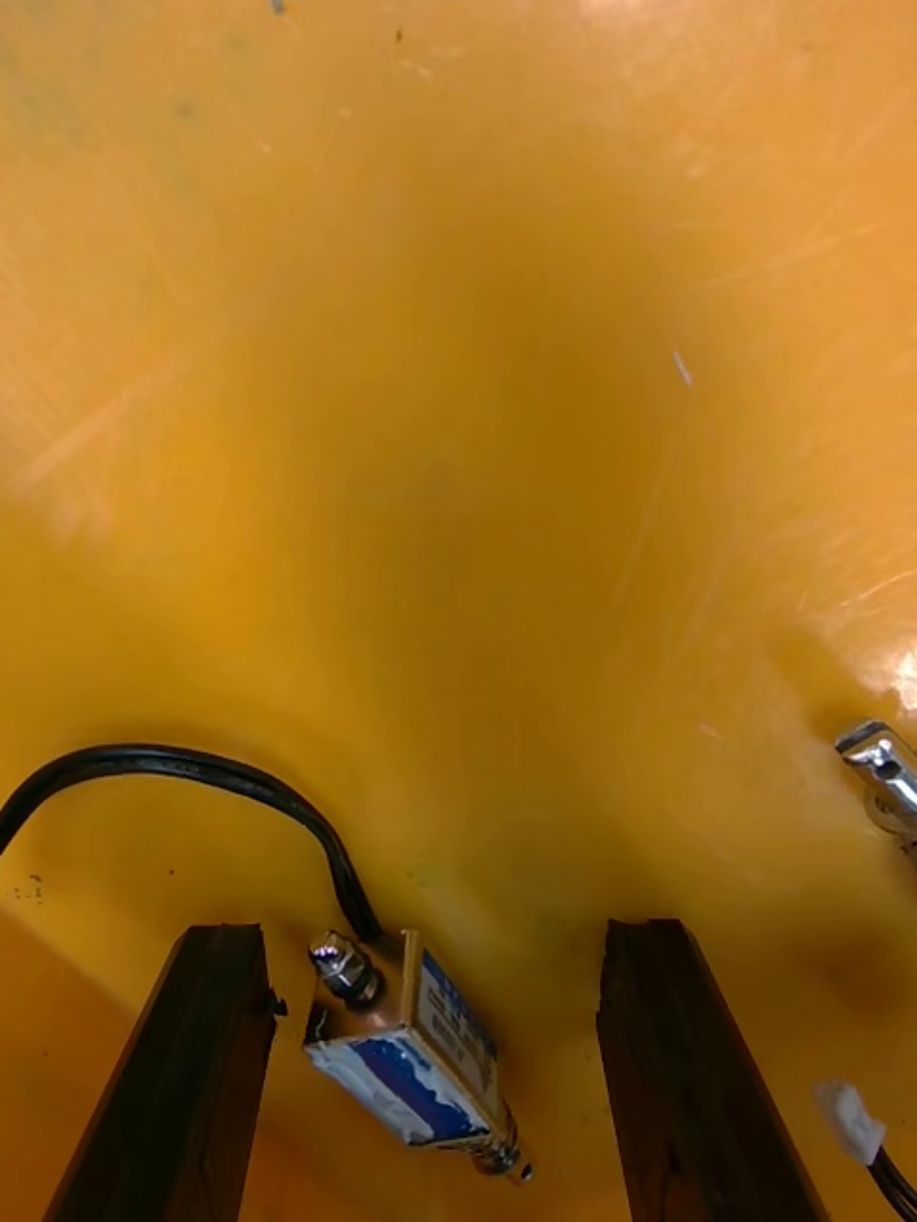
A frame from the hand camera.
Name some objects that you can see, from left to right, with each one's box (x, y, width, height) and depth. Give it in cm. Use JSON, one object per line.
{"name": "small metal solenoid", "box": [304, 930, 229, 254], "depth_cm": 9.4}
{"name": "silver metal part", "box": [309, 930, 73, 78], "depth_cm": 9.5}
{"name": "silver metal part", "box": [472, 1104, 63, 82], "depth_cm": 11.1}
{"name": "white cable connector", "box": [814, 1081, 72, 86], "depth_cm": 9.8}

